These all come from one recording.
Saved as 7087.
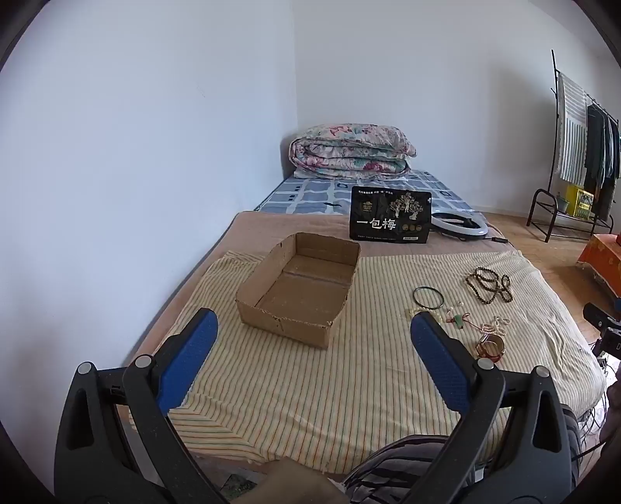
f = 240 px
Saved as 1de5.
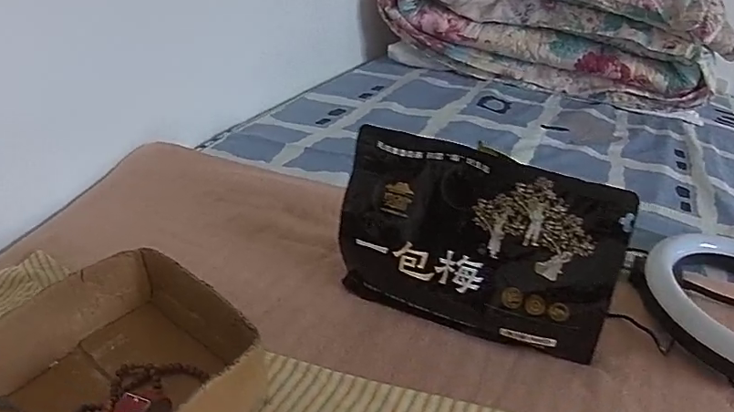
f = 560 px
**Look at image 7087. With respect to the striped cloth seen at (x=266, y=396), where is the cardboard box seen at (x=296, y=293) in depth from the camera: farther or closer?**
farther

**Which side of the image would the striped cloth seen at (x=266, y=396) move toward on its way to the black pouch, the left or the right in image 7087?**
right

